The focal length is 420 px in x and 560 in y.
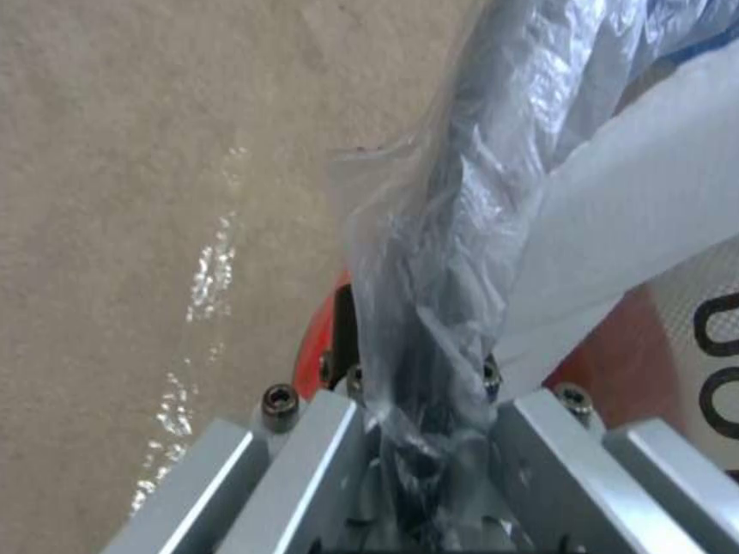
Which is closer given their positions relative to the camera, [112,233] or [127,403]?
[127,403]

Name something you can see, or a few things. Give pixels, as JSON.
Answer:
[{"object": "bag", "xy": [444, 252]}]

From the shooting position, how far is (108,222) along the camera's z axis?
406 mm

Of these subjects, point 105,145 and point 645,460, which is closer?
point 645,460

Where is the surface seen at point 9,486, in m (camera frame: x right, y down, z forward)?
(-0.271, 0.118, 0.303)

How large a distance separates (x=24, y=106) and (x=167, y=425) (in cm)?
29.1

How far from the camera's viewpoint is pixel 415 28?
0.777m

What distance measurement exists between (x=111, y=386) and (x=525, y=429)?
376mm

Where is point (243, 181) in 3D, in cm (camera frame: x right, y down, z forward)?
(-15.1, -8.5, 49.3)

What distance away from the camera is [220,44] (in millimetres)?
557

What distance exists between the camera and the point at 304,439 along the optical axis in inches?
3.18

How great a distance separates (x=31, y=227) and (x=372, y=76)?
482mm

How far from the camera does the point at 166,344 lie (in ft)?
1.275

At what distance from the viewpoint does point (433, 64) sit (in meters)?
0.758

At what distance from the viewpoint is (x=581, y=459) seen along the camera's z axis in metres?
0.076

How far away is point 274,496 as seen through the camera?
7.0 cm

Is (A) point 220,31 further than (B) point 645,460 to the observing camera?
Yes

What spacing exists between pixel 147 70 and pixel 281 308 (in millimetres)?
275
